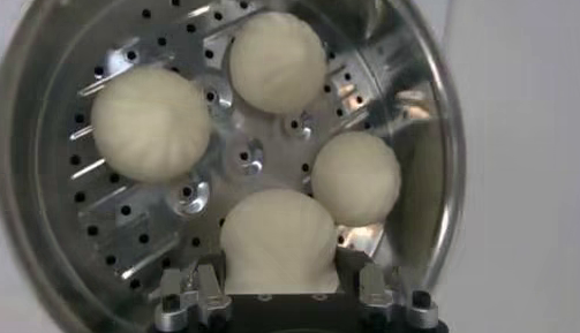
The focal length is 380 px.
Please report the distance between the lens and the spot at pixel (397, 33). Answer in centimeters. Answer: 29.6
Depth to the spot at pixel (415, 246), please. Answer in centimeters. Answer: 29.0
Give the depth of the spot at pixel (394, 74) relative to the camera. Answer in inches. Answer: 12.4
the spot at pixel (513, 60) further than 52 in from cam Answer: No.
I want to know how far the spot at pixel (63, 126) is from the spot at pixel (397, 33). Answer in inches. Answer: 9.8
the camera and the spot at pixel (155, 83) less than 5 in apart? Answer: No.
